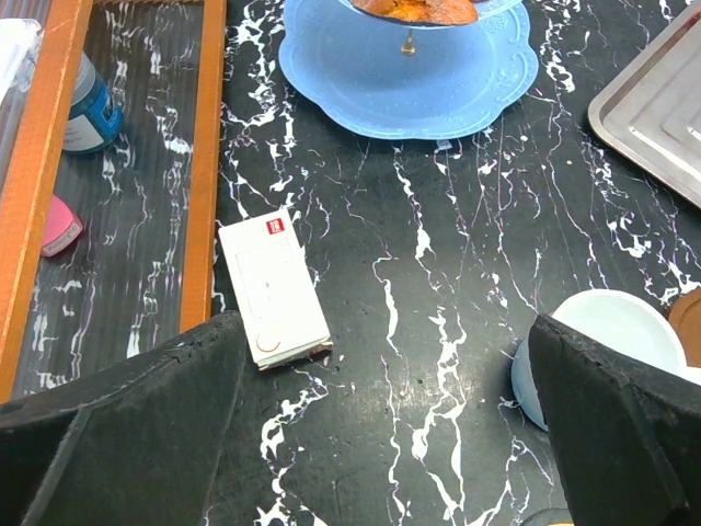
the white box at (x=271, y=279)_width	5.4cm.
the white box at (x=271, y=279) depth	34.7cm.
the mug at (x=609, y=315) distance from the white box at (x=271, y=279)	23.2cm.
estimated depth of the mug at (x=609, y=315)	29.8cm.
